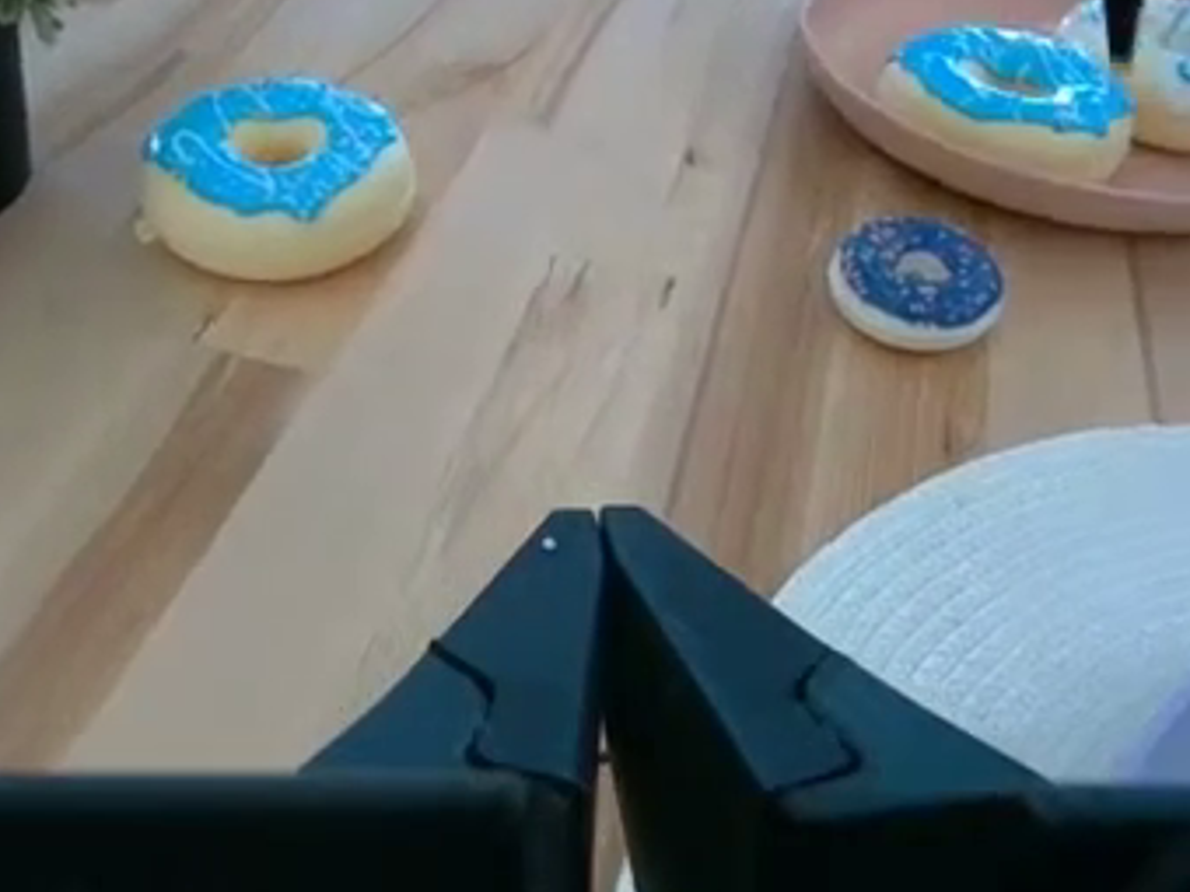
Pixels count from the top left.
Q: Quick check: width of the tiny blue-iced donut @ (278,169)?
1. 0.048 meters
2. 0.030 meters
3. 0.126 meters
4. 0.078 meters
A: 4
